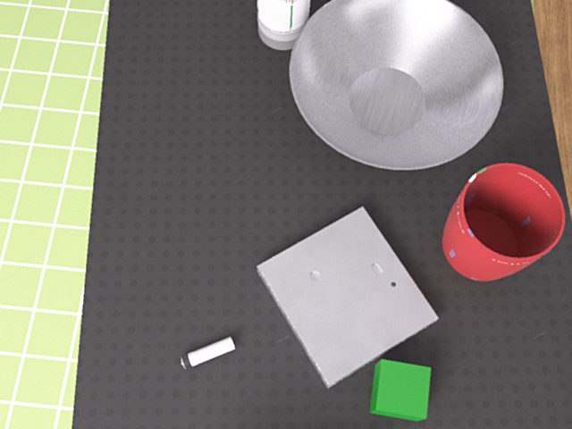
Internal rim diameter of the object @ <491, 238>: 3.0 inches
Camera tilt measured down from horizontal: 69°
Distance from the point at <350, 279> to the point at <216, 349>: 5.0 inches
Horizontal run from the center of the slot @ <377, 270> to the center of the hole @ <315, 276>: 2.1 inches
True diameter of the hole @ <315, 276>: 0.3 inches
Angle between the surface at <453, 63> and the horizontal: 38°
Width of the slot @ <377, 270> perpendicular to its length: 0.3 inches
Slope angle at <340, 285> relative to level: 0°
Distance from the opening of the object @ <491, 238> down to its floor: 3.3 inches
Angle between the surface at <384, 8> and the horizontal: 43°
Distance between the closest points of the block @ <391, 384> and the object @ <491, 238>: 3.5 inches
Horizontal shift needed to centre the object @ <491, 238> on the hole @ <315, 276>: 6.0 inches
